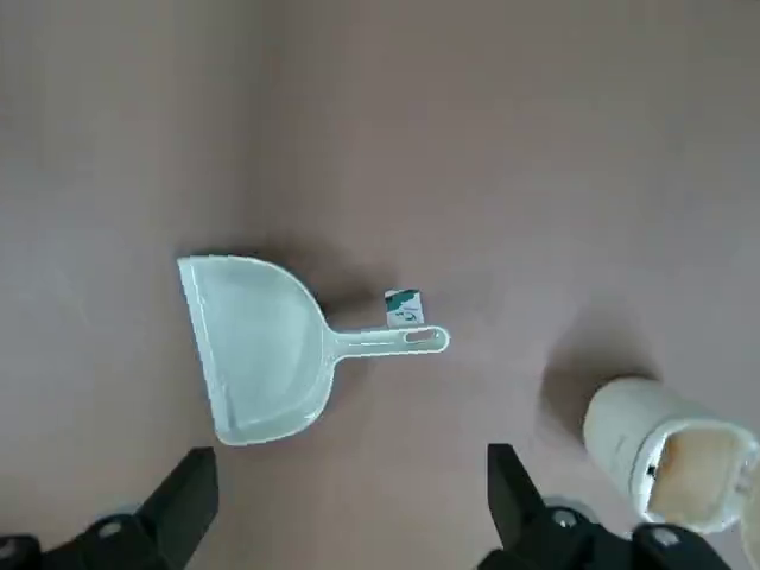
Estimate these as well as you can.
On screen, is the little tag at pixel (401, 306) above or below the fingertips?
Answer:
The little tag at pixel (401, 306) appears above the fingertips in the photo.
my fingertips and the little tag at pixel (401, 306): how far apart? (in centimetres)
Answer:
The gap is 39.0 cm.
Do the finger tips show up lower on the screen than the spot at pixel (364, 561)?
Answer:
No.
